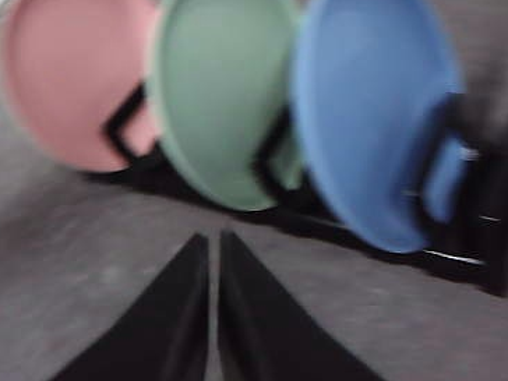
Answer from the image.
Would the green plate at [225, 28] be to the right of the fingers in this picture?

Yes

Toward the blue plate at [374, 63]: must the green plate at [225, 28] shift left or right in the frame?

Right

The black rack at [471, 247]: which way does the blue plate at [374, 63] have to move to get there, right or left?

Right

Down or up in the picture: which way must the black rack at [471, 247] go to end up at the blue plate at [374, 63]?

Up

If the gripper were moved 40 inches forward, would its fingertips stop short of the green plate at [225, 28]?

No

